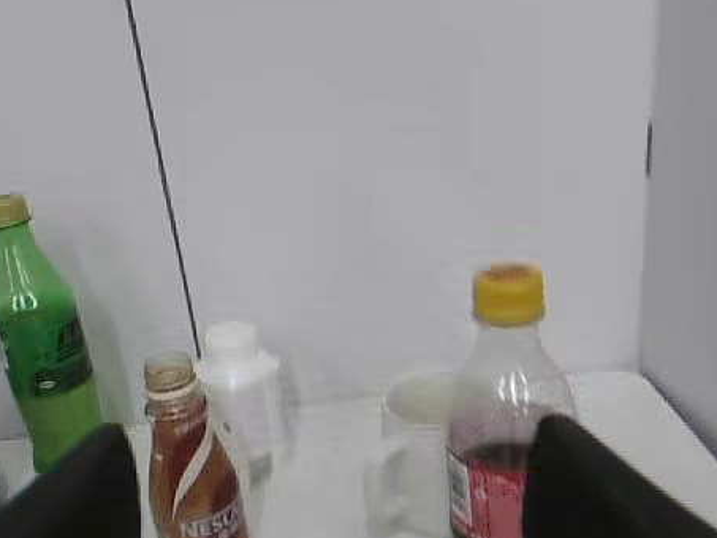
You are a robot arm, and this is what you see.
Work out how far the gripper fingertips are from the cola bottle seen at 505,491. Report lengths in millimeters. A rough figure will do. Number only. 254
